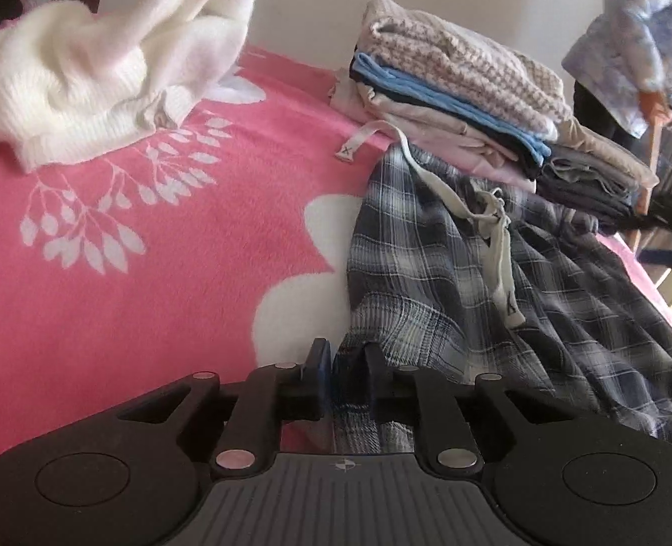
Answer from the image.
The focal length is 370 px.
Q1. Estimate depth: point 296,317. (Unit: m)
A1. 0.174 metres.

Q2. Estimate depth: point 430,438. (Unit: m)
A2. 0.068 metres.

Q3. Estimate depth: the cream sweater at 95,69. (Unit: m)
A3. 0.169 metres.

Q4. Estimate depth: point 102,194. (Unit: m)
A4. 0.177 metres.

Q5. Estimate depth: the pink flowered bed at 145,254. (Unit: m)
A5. 0.163 metres.

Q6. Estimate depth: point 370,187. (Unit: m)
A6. 0.269 metres.

